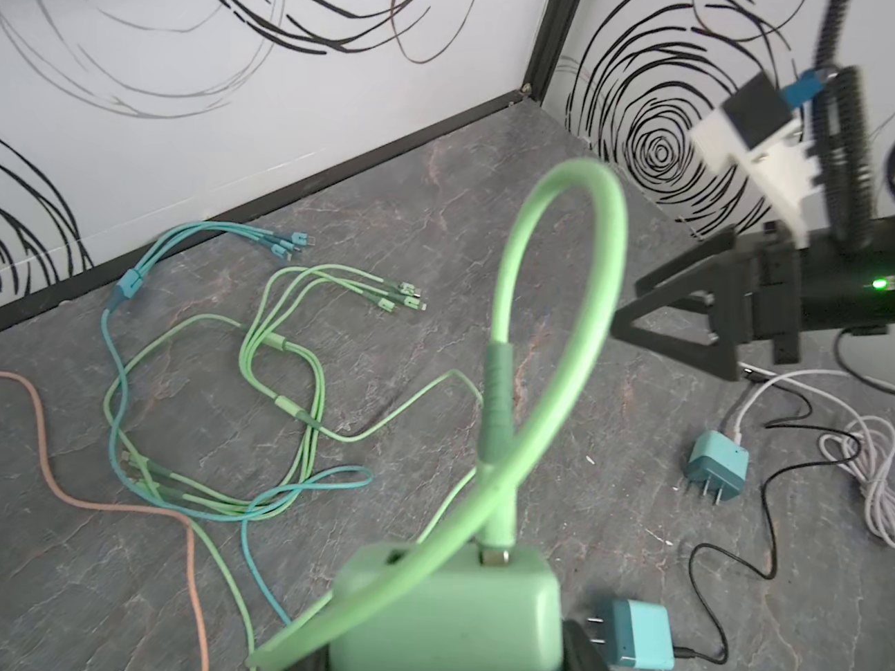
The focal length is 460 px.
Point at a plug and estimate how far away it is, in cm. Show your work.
Pixel: (718, 461)
Edge pixels: (703, 492), (733, 441)
Size in pixels = √((733 − 703)² + (492 − 441)²) = 59 px
Physical size ≈ 5.3 cm
Distance = focal length × physical size / size in pixels = 460 × 5.3 / 59 = 41.3 cm
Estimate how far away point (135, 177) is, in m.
0.412
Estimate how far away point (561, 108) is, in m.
0.711
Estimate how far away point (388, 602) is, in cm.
7.7
